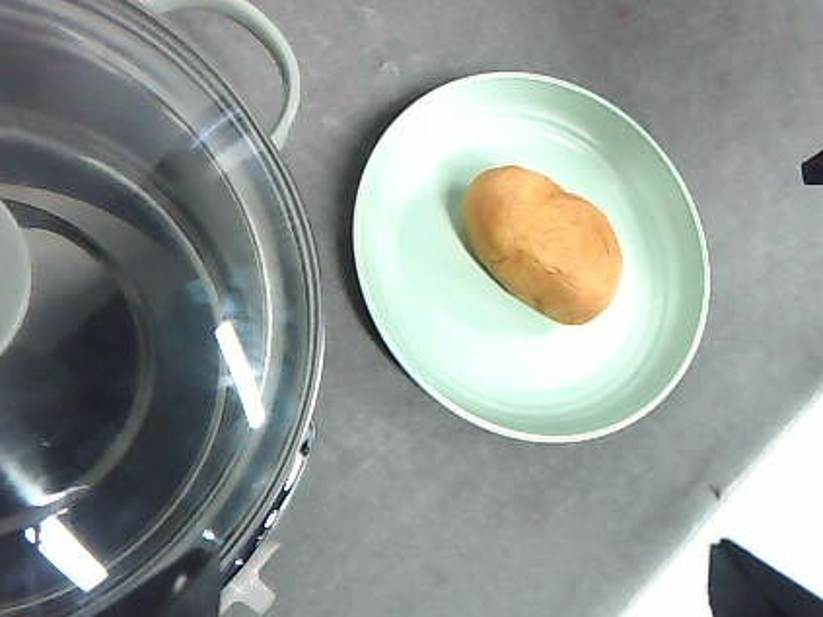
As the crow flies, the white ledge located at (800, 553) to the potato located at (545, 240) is 23.6 centimeters.
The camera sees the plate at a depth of 46.5 centimeters.
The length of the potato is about 9.5 centimeters.
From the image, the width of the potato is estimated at 6.1 centimeters.
